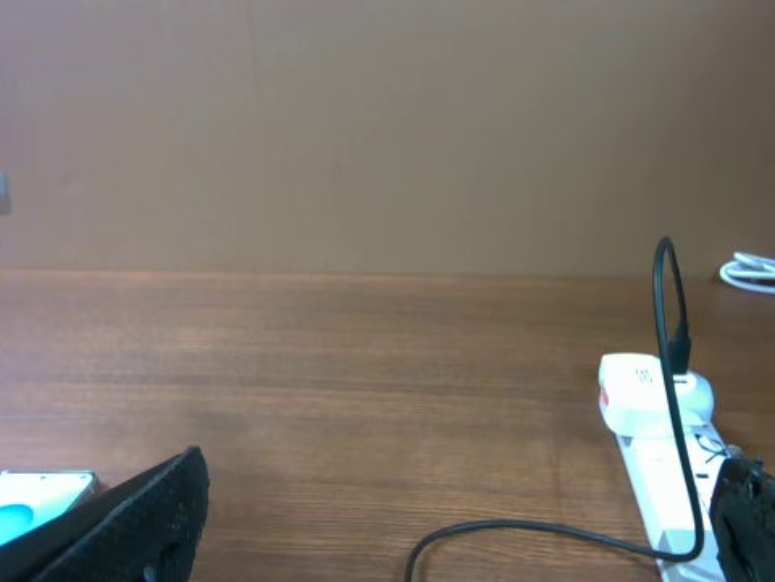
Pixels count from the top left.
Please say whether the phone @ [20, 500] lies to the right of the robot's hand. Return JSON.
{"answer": false}

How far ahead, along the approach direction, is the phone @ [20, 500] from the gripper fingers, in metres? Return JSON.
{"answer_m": 0.159}

